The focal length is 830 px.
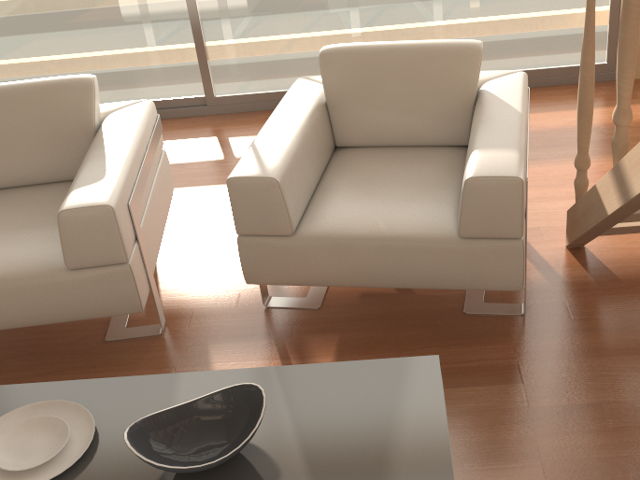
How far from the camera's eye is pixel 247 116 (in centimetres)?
450

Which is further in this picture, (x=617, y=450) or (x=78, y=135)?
(x=78, y=135)

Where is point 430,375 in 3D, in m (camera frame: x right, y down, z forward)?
(0.27, 0.34, 2.03)

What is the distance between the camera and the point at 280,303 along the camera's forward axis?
9.56ft

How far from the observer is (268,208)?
2.52 metres

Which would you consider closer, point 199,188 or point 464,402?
point 464,402

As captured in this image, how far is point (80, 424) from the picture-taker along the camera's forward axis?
2.02m

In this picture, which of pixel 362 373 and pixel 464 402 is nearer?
pixel 362 373

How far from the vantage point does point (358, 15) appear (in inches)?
168

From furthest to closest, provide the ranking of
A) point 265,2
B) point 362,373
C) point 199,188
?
point 265,2 → point 199,188 → point 362,373

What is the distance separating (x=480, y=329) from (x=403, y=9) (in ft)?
7.06

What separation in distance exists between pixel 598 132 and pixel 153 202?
2.11 m

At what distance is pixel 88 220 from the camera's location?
8.03ft

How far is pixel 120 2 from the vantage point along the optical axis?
14.2ft

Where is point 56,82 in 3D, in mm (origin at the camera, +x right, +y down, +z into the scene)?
(-922, -552, 2965)

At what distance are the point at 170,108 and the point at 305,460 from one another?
3.10 meters

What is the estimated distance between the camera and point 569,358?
8.12ft

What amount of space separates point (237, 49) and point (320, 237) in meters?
2.13

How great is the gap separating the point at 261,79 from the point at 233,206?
206 centimetres

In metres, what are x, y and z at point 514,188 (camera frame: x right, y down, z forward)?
(0.55, -0.15, 2.30)

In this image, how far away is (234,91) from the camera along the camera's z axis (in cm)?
450

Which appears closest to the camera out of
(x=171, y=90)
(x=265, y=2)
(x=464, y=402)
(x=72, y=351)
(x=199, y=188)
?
(x=464, y=402)

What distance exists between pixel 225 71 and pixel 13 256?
2.11 m
